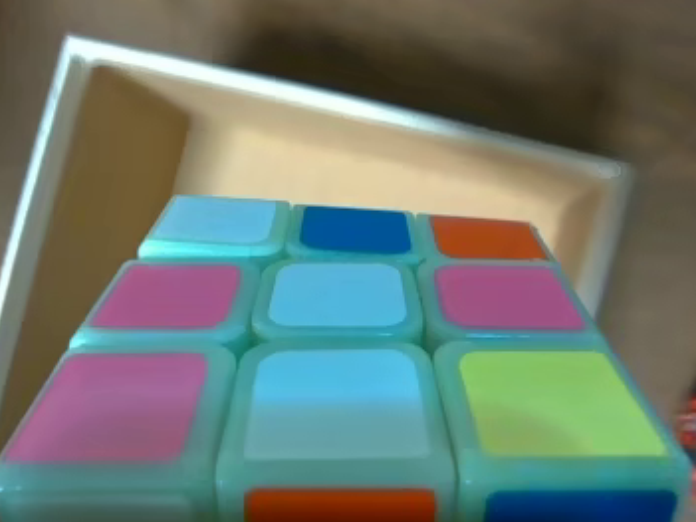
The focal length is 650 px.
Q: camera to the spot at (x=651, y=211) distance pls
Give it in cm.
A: About 28.1 cm.
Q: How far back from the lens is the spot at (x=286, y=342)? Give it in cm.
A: About 7.1 cm.
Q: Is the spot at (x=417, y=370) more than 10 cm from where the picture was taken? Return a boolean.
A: False
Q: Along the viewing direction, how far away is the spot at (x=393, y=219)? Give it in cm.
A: About 9.7 cm.
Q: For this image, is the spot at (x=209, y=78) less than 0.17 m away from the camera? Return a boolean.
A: False
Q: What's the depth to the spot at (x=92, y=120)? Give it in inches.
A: About 9.0 in.
